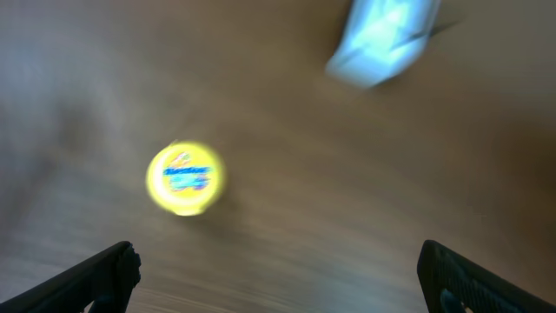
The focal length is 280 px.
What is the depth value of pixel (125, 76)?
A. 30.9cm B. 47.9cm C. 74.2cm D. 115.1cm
A
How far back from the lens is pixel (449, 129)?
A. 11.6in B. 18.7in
B
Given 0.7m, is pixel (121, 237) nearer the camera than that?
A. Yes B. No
A
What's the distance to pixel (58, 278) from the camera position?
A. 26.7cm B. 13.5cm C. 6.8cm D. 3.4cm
C
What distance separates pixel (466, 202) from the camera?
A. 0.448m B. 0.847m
A
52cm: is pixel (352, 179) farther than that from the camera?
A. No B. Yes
A
